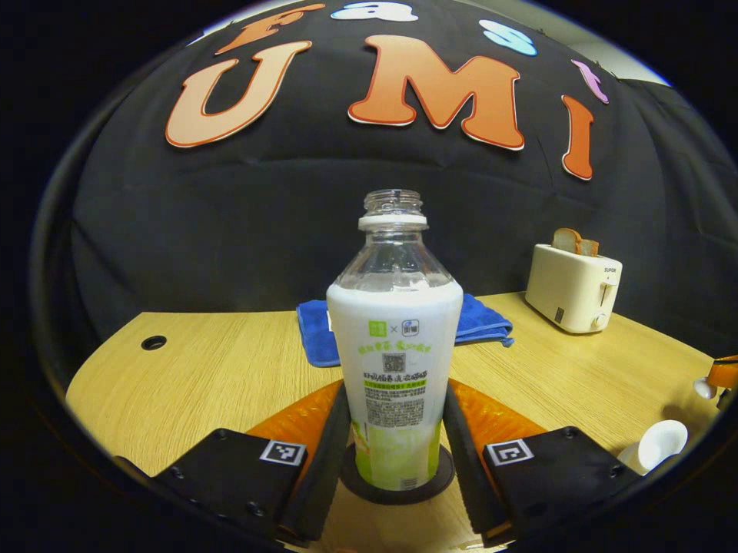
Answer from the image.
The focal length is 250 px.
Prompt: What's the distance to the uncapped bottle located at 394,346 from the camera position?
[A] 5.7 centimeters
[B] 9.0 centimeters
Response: B

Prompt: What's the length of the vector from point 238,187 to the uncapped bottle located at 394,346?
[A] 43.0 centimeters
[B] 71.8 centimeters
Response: A

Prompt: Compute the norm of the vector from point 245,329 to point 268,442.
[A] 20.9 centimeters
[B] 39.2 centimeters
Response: B

